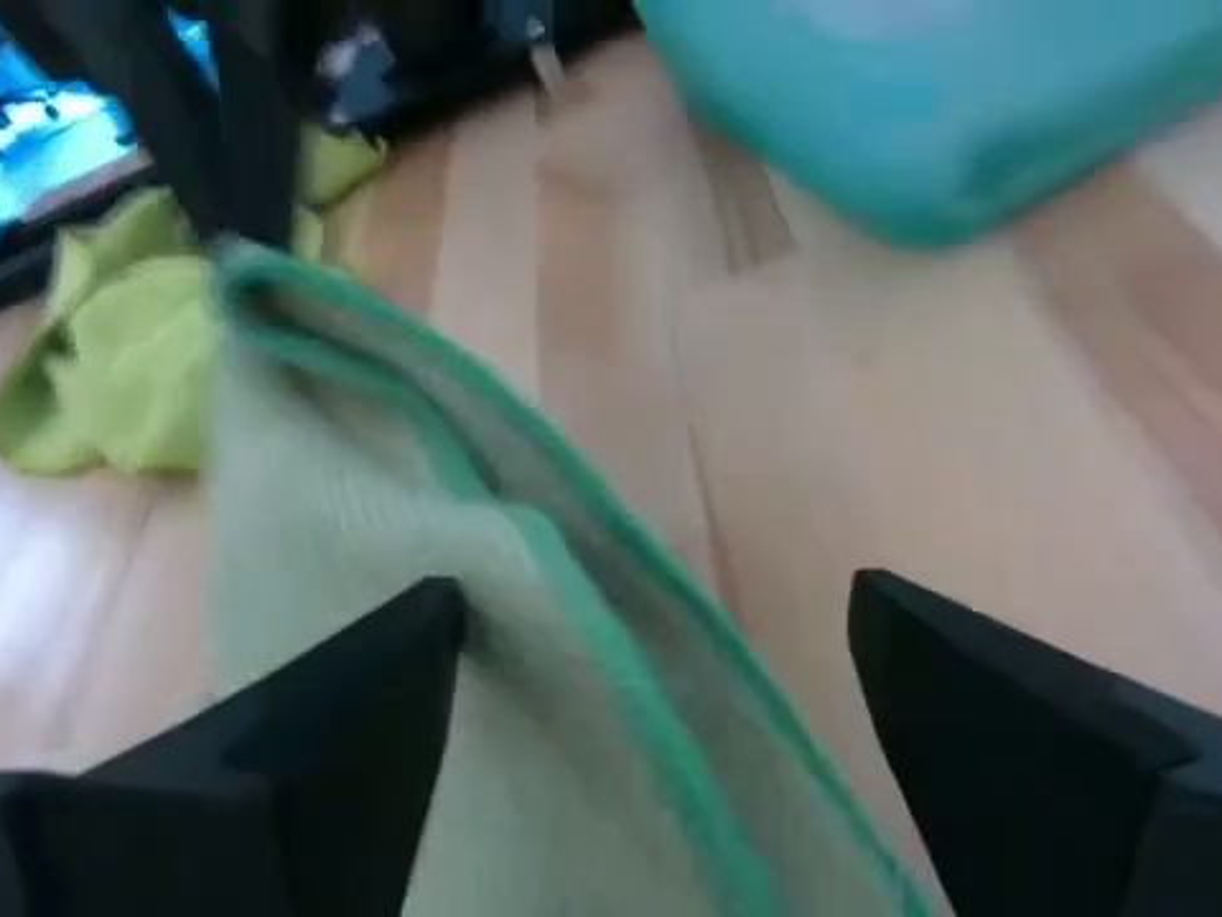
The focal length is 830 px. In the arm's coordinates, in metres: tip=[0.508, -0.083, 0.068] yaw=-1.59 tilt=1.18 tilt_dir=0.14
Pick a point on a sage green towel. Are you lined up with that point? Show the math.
Sage green towel: at (352, 482)
Spot straight below the gripper: (746, 784)
Gap right in the image ≈ -0.041 m
Gap up in the image ≈ 0.024 m
Image right, in the arm's axes = (cos(yaw), sin(yaw)) = (cos(-1.59), sin(-1.59)) = (-0.019, -1.000)
Image up, in the arm's axes = (-sin(yaw), cos(yaw)) = (1.000, -0.019)
Move = gap right * image right + gap up * image up = -0.041 * (-0.019, -1.000) + 0.024 * (1.000, -0.019) = (0.025, 0.041) m
New position = tip + move = (0.508, -0.083) + (0.025, 0.041) = (0.533, -0.042) m
Distance to move = sqrt(0.025^2 + 0.041^2) = 0.048 m
Lined up (within 0.02 m)? 0.048 >= 0.02, so no
